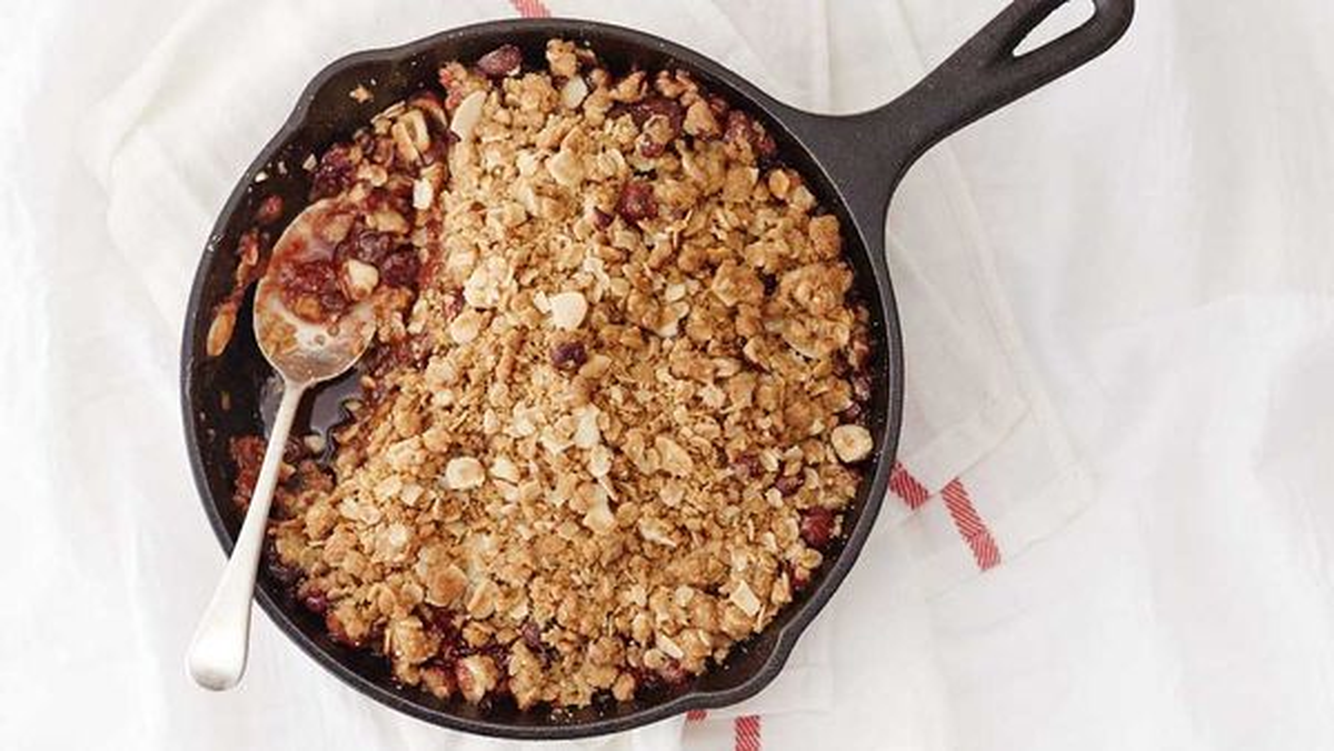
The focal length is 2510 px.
The span of the spoon handle @ (241, 572) along its longest direction is 0.115 m.
In reality, the oat crumble @ (568, 387) is 0.238 m wide.
Between the oat crumble @ (568, 387) and the spoon handle @ (241, 572), the distance is 0.138 m.
In reality, the skillet rim is 0.263 m wide.
The span of the metal spoon along its longest direction is 0.191 m.
